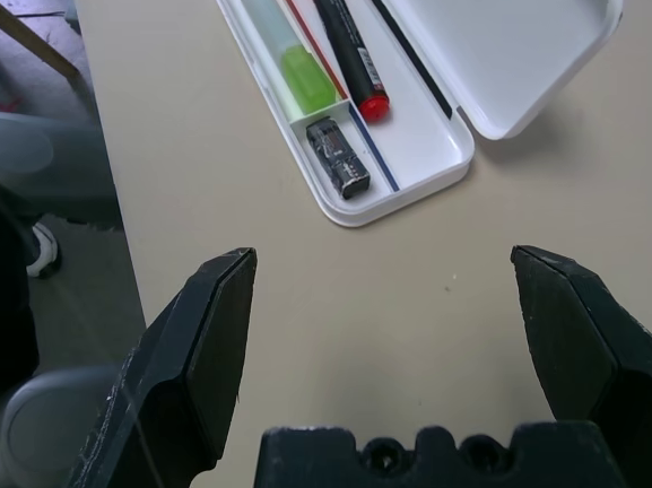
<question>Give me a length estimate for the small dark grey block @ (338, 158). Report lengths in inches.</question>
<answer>1.8in or so.</answer>
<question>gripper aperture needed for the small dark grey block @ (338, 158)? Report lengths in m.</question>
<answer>Somewhere near 0.018m.</answer>
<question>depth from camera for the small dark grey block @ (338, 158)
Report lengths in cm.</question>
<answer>Somewhere near 23.4cm.</answer>
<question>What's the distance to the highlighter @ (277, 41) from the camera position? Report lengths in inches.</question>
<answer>It's roughly 10.3in from the lens.</answer>
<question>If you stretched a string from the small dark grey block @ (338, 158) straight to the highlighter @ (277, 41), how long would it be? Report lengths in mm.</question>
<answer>They're about 87mm apart.</answer>
